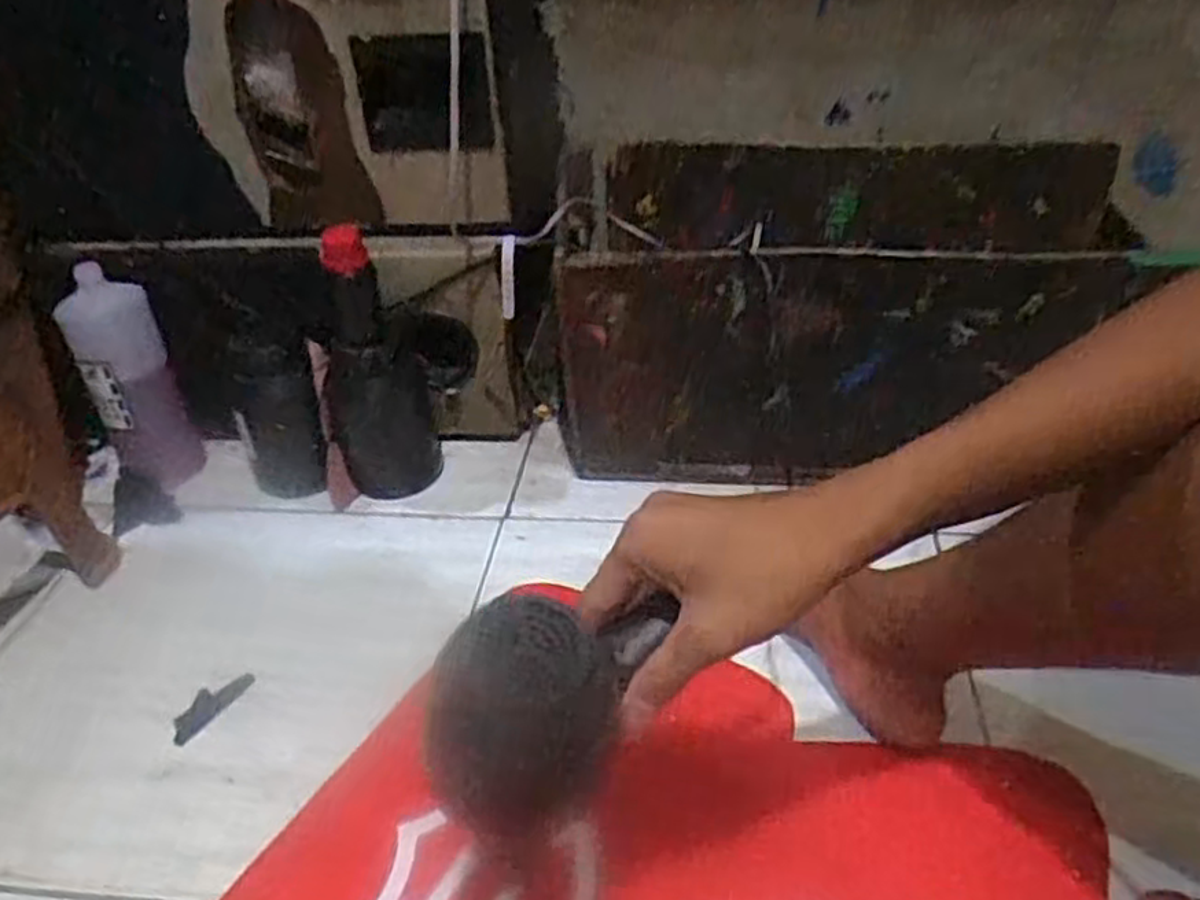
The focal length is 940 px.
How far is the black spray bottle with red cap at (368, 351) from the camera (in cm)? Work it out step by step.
Edge pixels: (349, 223), (394, 500)
Actual span ≈ 28.1 cm
Apparent span = sqrt((394 - 349)^2 + (500 - 223)^2) = 281 px
Distance = focal length * actual span / apparent span = 940 * 28.1 / 281 = 94.0 cm
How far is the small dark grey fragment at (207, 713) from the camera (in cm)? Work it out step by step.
Edge pixels: (173, 742), (251, 673)
Actual span ≈ 8.3 cm
Apparent span = sqrt((251 - 173)^2 + (742 - 673)^2) = 104 px
Distance = focal length * actual span / apparent span = 940 * 8.3 / 104 = 75.0 cm
